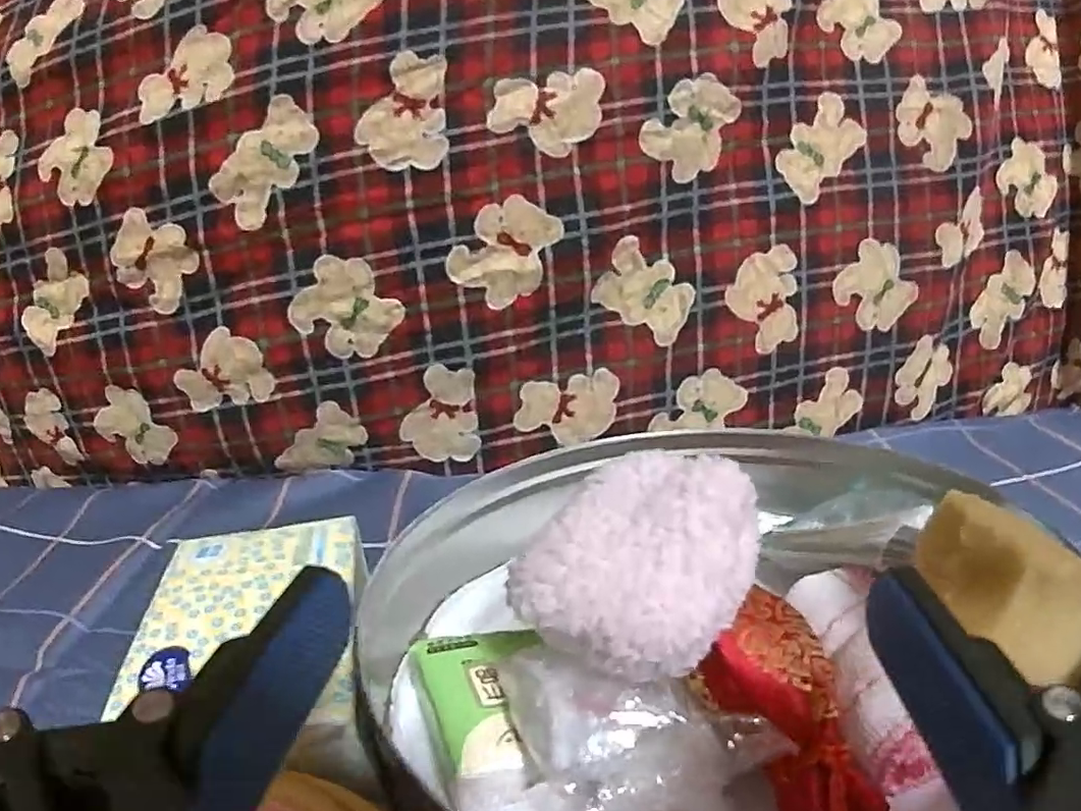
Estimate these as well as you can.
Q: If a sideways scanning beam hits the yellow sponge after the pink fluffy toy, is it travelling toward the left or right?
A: right
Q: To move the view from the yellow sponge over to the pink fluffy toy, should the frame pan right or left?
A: left
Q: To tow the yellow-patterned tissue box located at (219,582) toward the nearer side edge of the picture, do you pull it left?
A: yes
